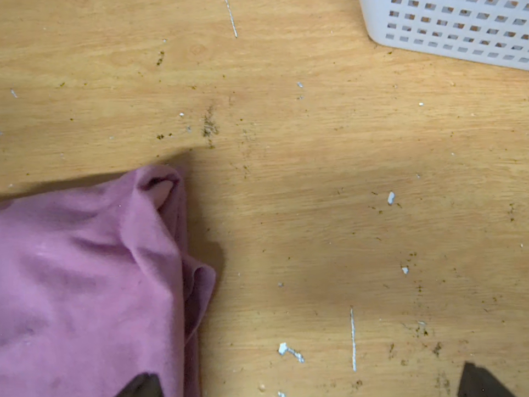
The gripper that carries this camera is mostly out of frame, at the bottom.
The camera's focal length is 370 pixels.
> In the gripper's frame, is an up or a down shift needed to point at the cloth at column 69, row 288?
Move the gripper down.
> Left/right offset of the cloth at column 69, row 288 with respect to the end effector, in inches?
5.2 in left, more or less.
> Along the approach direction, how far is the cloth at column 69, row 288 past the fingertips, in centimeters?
Something like 10.1 cm.
